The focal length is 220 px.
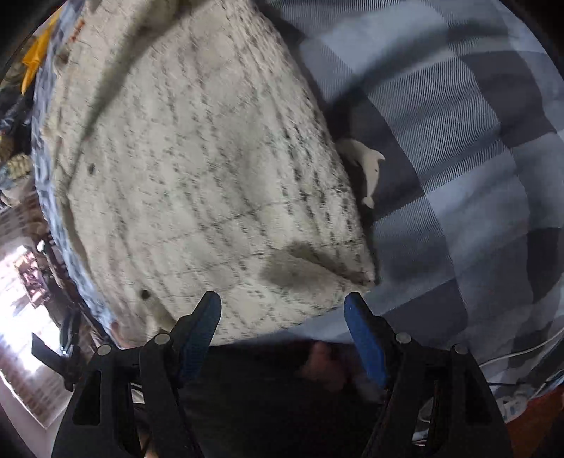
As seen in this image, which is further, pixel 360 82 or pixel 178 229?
pixel 178 229

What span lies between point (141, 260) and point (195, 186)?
160 mm

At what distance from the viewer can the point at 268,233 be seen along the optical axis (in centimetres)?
16.1

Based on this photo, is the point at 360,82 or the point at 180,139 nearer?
the point at 360,82

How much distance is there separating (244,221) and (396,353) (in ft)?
0.440

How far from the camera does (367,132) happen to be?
0.118m

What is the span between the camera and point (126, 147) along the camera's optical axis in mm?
178

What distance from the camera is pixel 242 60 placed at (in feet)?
0.354

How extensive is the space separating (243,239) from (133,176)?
149mm

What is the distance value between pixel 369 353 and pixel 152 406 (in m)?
0.082

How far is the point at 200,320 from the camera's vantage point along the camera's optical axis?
0.292ft

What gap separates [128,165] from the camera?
186 mm

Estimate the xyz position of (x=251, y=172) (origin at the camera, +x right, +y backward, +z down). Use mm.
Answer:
(-21, -143, -47)

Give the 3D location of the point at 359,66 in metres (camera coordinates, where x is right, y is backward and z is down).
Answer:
(0.047, -0.092, -0.105)

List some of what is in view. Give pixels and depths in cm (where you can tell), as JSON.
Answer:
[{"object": "quilt", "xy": [458, 147]}, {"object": "jacket", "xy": [197, 168], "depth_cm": 15.3}]

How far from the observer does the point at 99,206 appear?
9.29 inches

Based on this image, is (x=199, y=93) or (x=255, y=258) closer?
(x=199, y=93)

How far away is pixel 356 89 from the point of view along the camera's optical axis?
105 millimetres
